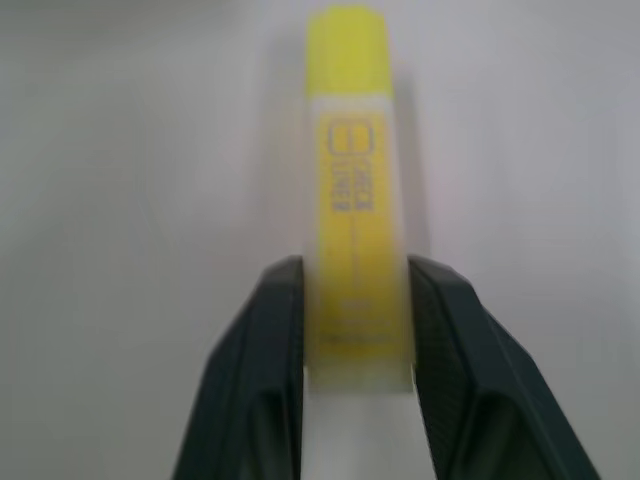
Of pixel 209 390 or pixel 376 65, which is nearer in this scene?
pixel 209 390

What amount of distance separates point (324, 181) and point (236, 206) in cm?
4.4

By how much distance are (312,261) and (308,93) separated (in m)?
0.04

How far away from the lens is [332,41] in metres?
0.10

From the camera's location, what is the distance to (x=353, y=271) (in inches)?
3.32

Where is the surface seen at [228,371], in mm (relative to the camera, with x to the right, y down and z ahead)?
(-14, 21, 62)

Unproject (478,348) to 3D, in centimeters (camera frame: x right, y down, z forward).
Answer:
(2.6, 1.7, 6.2)

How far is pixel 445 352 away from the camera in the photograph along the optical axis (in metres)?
0.07

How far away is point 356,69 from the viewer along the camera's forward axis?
0.10 m

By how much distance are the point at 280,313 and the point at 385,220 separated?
34 mm

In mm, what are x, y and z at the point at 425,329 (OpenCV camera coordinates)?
(21, 17, 75)

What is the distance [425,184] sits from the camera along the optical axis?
12.4 cm

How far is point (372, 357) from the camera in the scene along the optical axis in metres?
0.08

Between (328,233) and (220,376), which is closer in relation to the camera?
(220,376)

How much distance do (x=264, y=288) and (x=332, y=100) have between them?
2.02 inches

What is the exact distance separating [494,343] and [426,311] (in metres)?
0.01

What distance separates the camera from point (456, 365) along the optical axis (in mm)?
62

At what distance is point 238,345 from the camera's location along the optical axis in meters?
0.07

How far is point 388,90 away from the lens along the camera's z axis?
0.328 feet

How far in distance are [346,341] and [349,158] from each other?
1.64 inches
